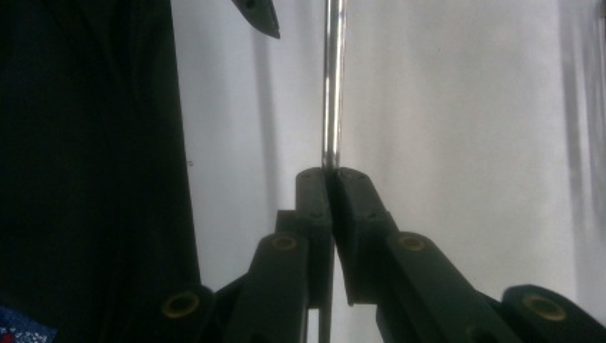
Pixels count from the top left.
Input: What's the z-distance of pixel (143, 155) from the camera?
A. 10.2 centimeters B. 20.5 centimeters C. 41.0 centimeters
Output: B.
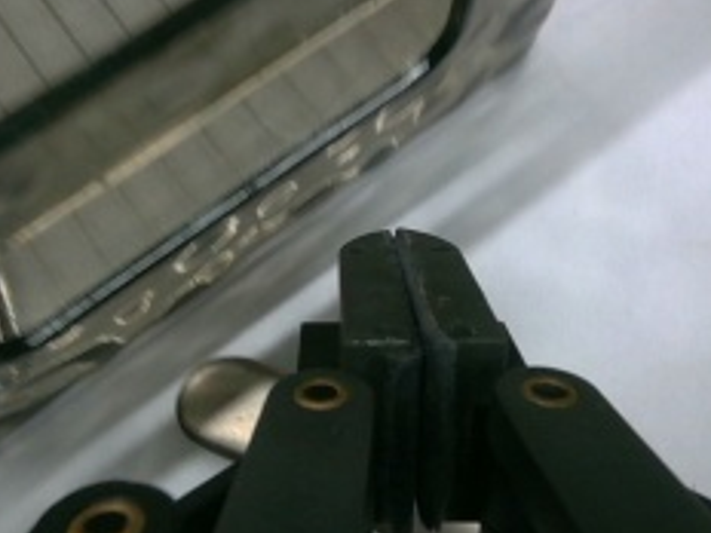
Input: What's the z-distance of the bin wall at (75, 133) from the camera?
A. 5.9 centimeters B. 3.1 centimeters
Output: A.
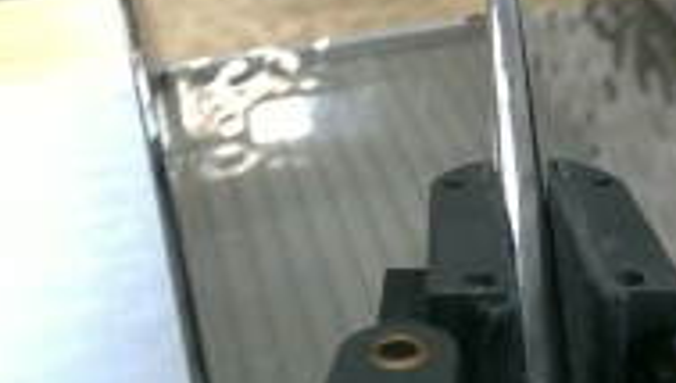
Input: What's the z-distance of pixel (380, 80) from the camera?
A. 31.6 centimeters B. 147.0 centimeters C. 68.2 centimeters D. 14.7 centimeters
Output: A.
